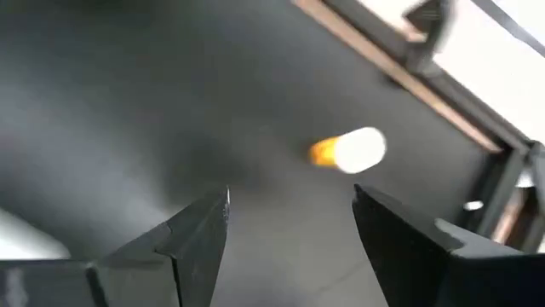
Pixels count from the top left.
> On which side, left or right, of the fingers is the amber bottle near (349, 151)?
right
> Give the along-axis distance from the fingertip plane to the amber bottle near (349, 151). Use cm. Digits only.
8.1
